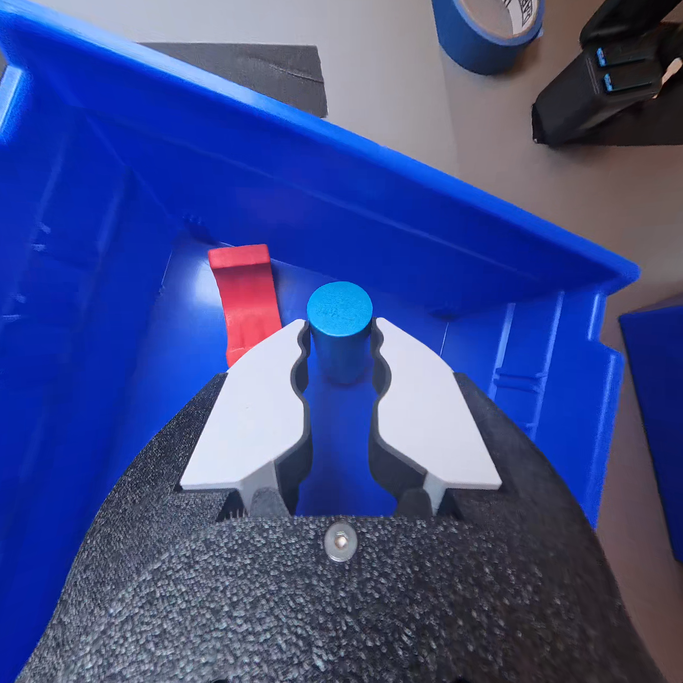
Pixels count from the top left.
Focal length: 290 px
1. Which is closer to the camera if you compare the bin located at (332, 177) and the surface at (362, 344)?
Going with the bin located at (332, 177).
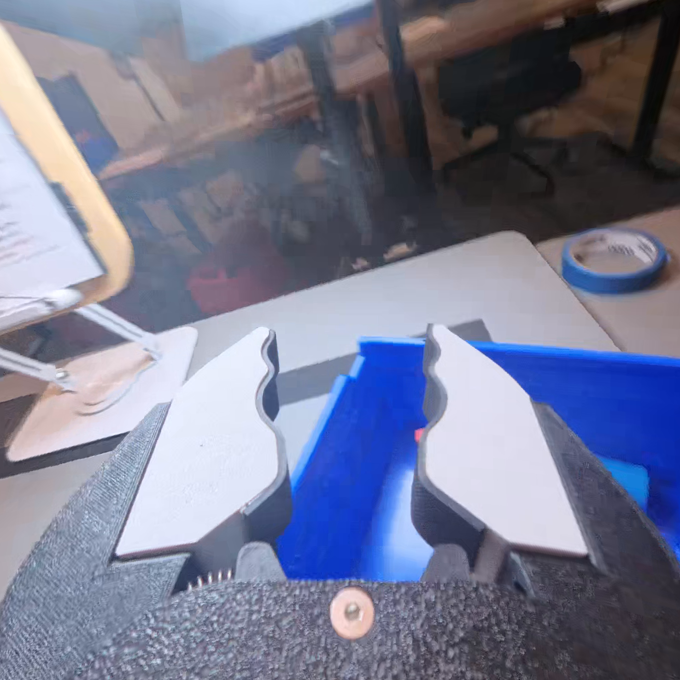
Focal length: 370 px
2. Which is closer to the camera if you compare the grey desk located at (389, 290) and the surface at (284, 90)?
Going with the grey desk located at (389, 290).
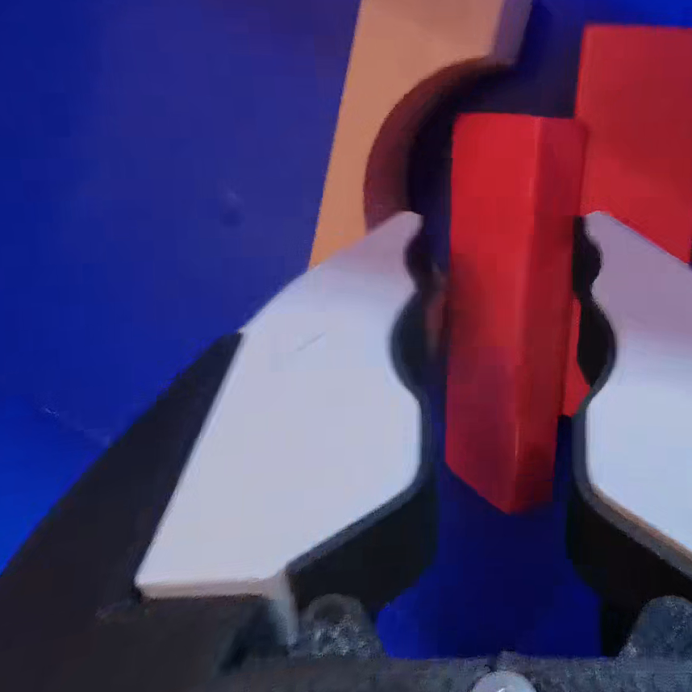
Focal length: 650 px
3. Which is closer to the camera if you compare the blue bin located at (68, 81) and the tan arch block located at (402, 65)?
Going with the tan arch block.
